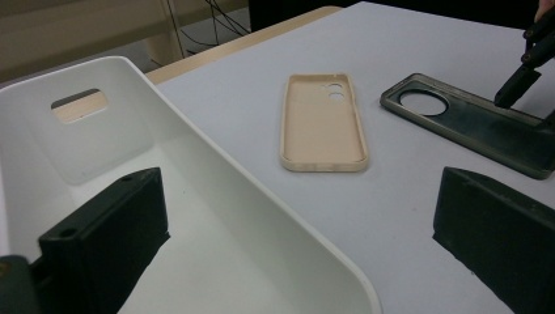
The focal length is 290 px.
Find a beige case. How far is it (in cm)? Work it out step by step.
Location: (322, 134)
Endpoints: (282, 122), (359, 122)
Size in pixels = 359 - 282 = 77 px
Physical size ≈ 8.4 cm
Distance from the camera = focal length * physical size / size in pixels = 290 * 8.4 / 77 = 31.6 cm
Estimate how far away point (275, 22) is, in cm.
153.2
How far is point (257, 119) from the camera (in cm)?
32.5
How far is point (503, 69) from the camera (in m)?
0.374
